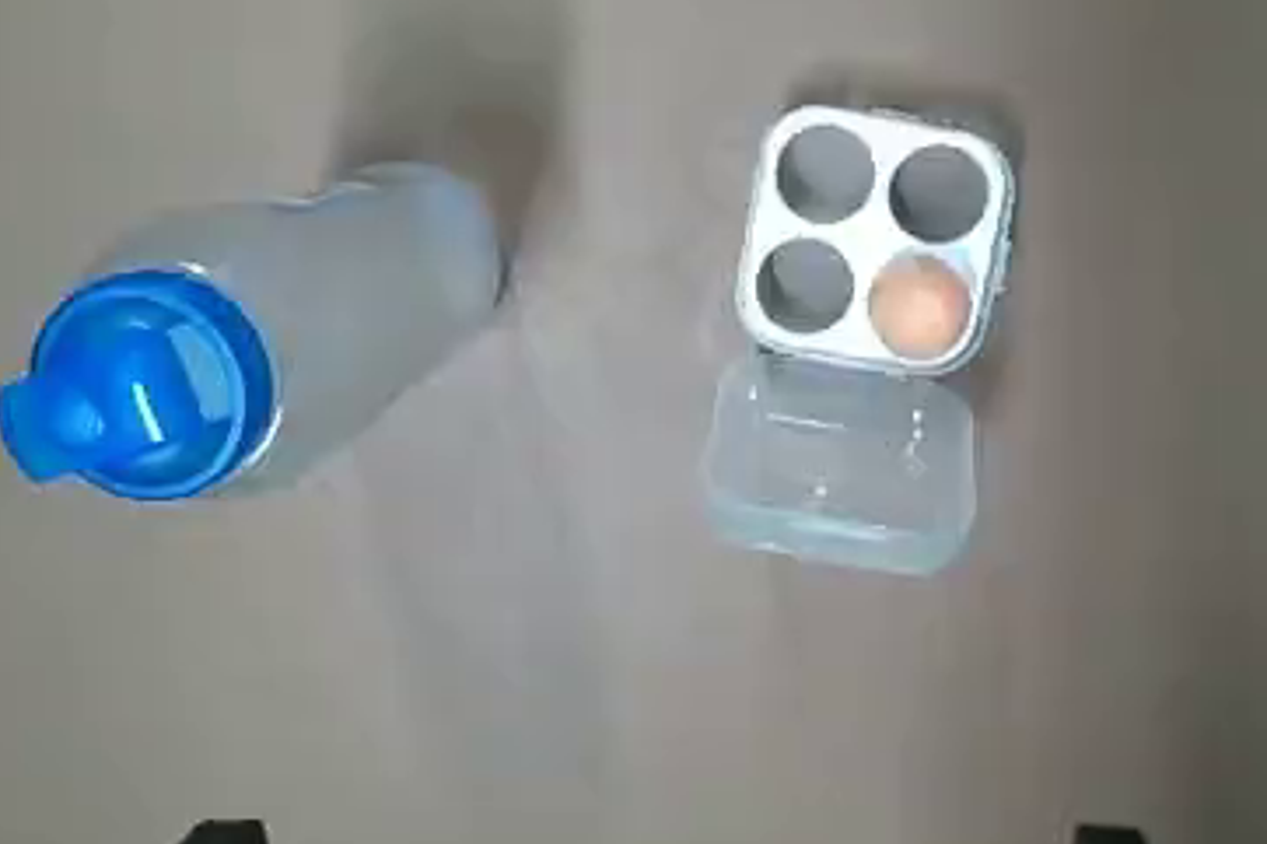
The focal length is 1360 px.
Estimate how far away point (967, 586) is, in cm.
62.4
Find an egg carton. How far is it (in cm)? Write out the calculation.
Position in the image: (859, 190)
Opposite edges: (751, 217), (1005, 264)
Apparent size = √((1005 − 751)² + (264 − 217)²) = 258 px
Physical size ≈ 10.7 cm
Distance from the camera = focal length × physical size / apparent size = 1360 × 10.7 / 258 = 56.4 cm
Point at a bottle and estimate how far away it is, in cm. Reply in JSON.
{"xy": [236, 334], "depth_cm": 36.9}
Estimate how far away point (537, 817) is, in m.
0.665
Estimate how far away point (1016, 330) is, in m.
0.595
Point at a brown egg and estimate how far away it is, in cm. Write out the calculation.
Position in the image: (922, 299)
Opposite edges: (883, 271), (953, 340)
Apparent size = √((953 − 883)² + (340 − 271)²) = 98 px
Physical size ≈ 4.0 cm
Distance from the camera = focal length × physical size / apparent size = 1360 × 4.0 / 98 = 55.5 cm
